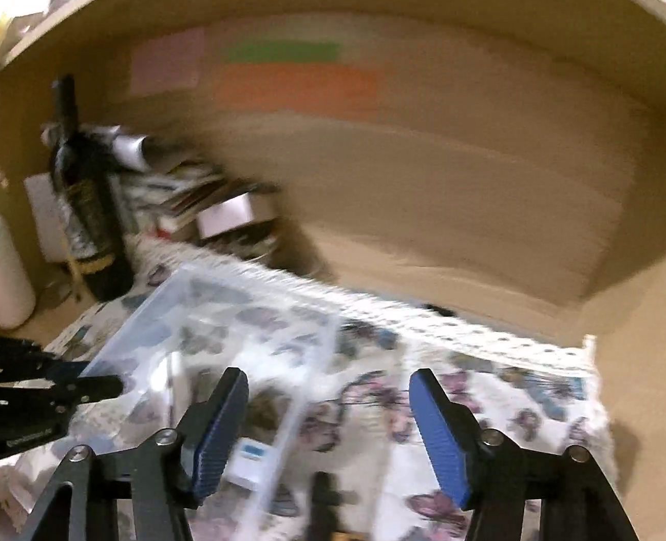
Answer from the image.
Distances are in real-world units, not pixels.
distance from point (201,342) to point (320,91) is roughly 30.0 cm
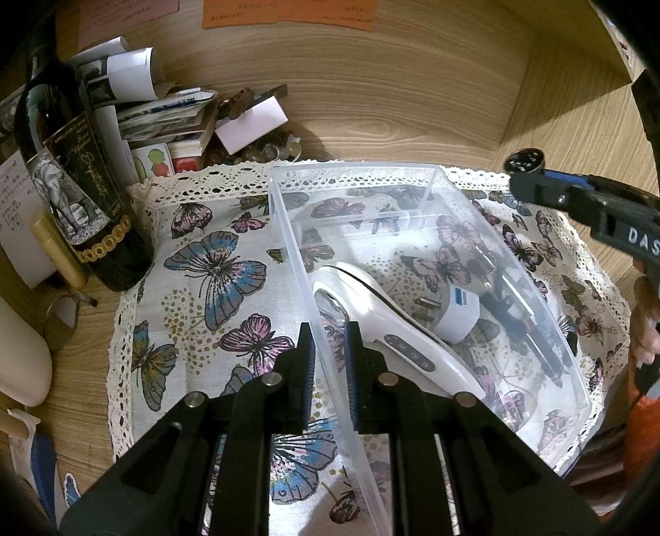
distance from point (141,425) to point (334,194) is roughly 24.1 cm
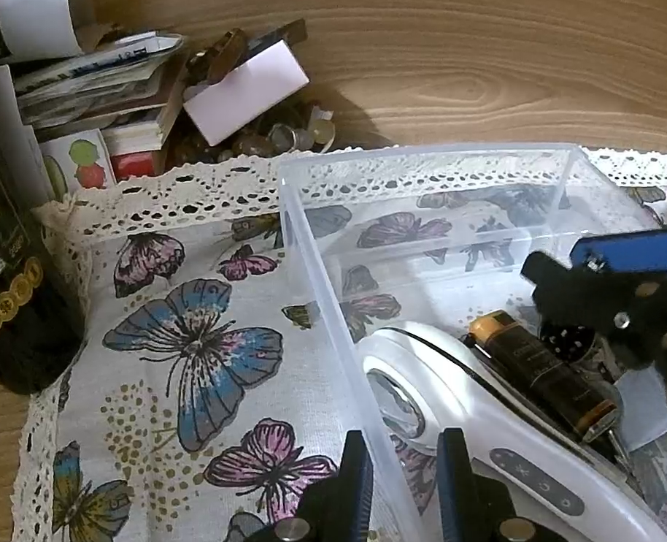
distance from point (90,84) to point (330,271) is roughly 16.4 cm
